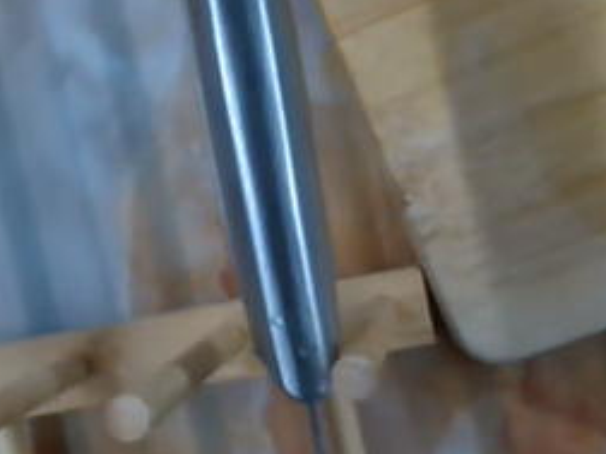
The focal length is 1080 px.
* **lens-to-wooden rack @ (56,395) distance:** 29.2 cm.
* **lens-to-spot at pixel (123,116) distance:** 31.6 cm.
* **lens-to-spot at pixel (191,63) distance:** 31.2 cm.
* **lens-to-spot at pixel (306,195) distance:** 21.8 cm.
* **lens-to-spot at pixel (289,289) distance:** 21.7 cm.
